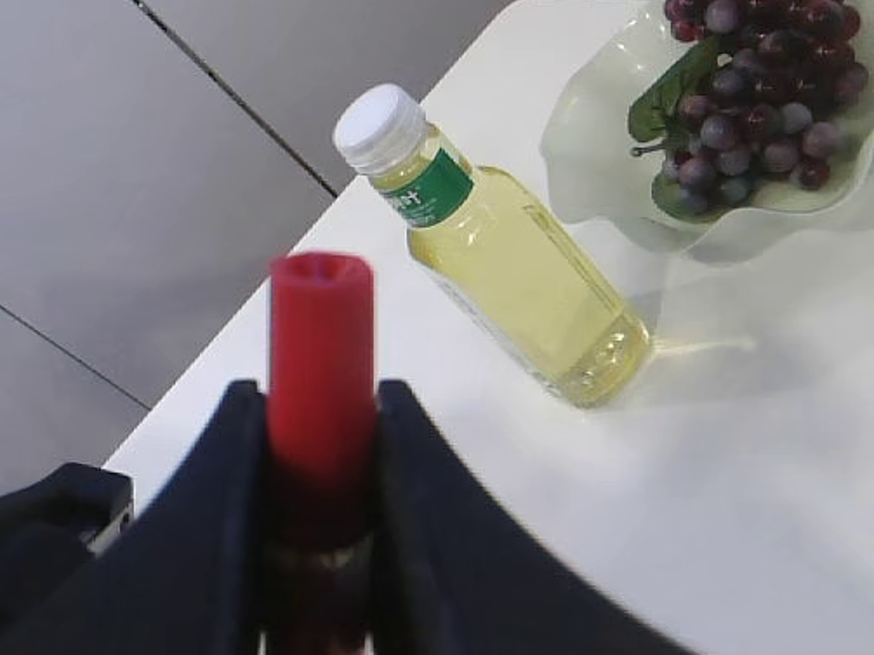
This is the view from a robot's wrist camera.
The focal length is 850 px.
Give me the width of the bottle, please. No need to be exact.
Around 6 cm
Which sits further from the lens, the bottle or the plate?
The plate
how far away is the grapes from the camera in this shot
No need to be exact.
Around 47 cm
